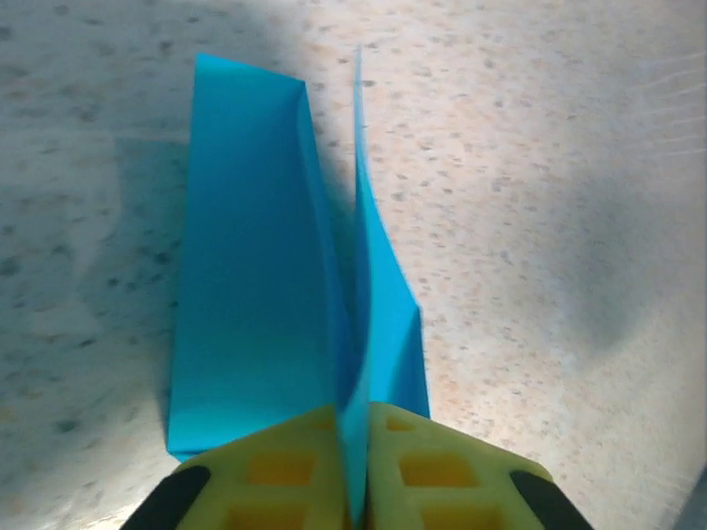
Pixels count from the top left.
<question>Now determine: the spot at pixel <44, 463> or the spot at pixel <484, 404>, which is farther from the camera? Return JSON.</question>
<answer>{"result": "spot at pixel <484, 404>"}</answer>
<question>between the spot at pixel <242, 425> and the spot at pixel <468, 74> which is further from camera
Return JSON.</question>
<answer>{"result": "spot at pixel <468, 74>"}</answer>
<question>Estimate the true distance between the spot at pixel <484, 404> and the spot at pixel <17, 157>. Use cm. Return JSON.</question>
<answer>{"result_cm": 18.5}</answer>
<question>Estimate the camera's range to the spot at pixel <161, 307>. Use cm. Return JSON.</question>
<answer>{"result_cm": 10.3}</answer>
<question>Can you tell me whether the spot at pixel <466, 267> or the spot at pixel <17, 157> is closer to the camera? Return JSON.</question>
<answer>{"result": "spot at pixel <17, 157>"}</answer>
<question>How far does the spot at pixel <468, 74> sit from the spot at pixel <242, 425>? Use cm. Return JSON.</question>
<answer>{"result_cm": 15.7}</answer>
